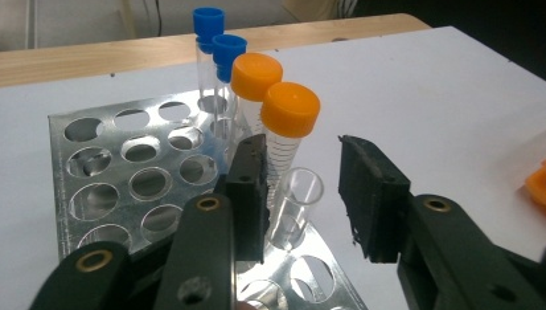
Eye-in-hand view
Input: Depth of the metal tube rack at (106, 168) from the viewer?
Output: 13.7 centimeters
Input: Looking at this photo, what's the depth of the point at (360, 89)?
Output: 35.5 centimeters
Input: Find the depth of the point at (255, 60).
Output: 12.0 centimeters
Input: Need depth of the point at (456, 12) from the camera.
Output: 111.6 centimeters
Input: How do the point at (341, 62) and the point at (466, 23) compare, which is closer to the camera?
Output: the point at (341, 62)
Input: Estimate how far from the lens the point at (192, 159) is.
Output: 14.8 centimeters
